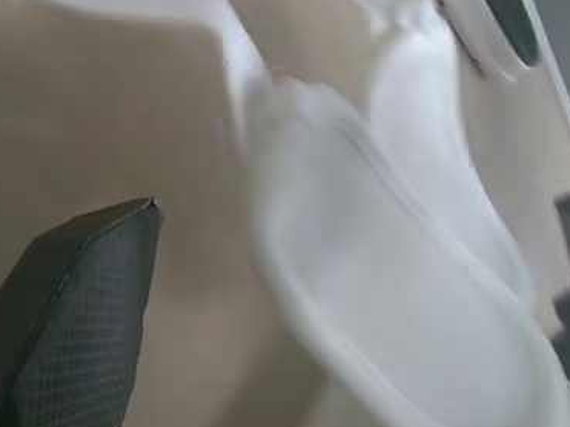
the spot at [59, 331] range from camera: 6.6 cm
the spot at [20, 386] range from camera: 6.0 cm
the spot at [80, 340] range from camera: 7.1 cm
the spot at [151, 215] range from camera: 9.5 cm
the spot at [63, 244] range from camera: 7.4 cm
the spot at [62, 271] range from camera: 7.0 cm
